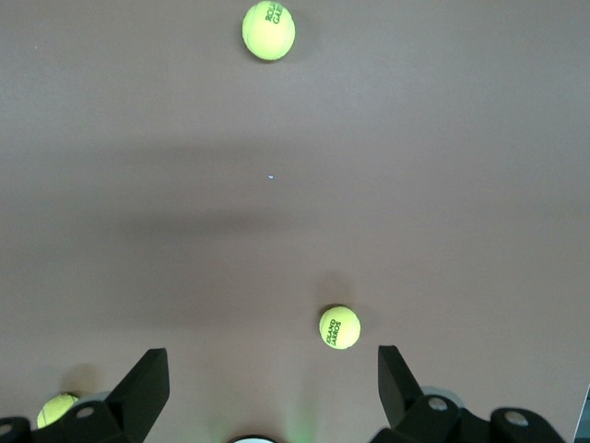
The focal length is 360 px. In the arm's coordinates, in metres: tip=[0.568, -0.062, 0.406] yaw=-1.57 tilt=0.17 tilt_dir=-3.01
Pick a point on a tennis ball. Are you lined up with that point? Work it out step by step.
Tennis ball: pixel (267, 27)
Spot straight below the gripper: (281, 186)
Offset right in the picture ≈ -0.013 m
Offset up in the picture ≈ 0.212 m
Picture right, in the arm's axes = (cos(yaw), sin(yaw)) = (cos(-1.57), sin(-1.57)) = (0.001, -1.000)
Picture up, in the arm's axes = (-sin(yaw), cos(yaw)) = (1.000, 0.001)
Move = offset right × picture right + offset up × picture up = -0.013 × (0.001, -1.000) + 0.212 × (1.000, 0.001) = (0.212, 0.013) m
Goal = tip + move = (0.568, -0.062) + (0.212, 0.013) = (0.780, -0.049) m
Length of the move = √(0.212² + 0.013²) = 0.212 m
Lined up (within 0.02 m)? 0.212 ≥ 0.02, so no
